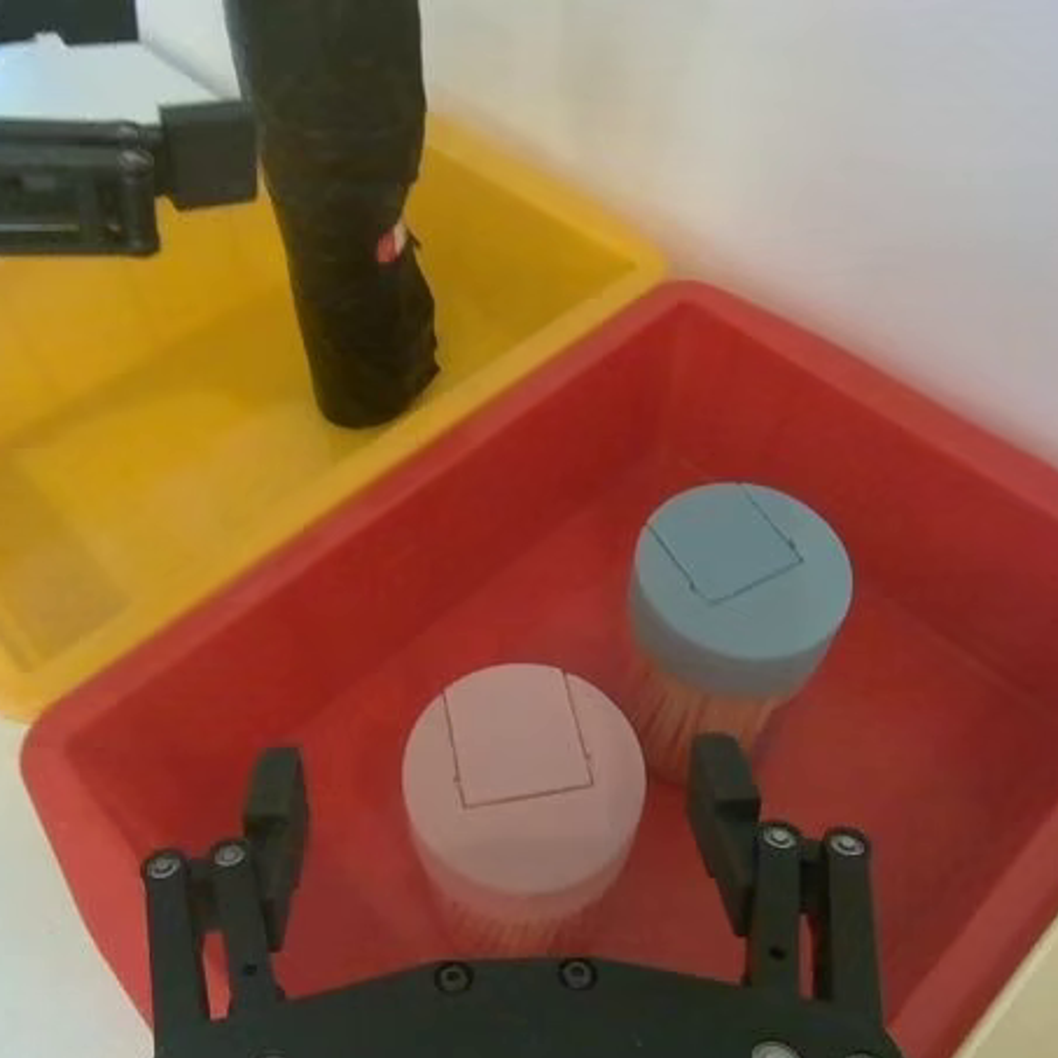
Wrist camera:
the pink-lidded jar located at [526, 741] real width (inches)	2
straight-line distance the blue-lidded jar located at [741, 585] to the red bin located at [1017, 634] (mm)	114
